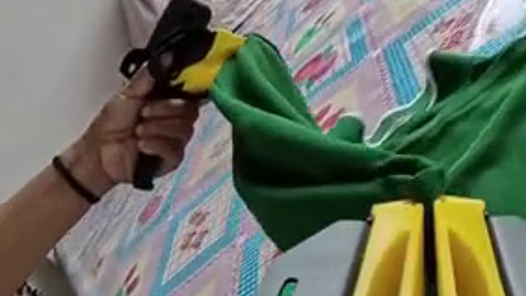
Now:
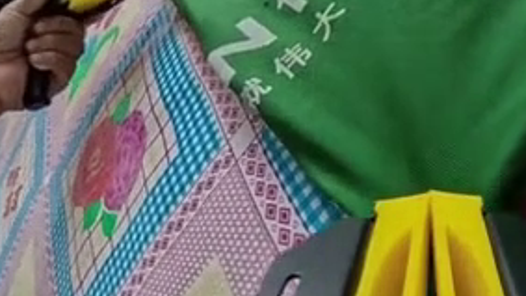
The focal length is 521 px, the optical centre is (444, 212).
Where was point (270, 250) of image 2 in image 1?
out of view
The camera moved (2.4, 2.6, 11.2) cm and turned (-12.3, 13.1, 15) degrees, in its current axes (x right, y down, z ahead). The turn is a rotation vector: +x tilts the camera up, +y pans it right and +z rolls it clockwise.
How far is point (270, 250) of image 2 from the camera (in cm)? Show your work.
Match in image 1: out of view, so can't triangulate
Estimated depth ~ 23.6 cm
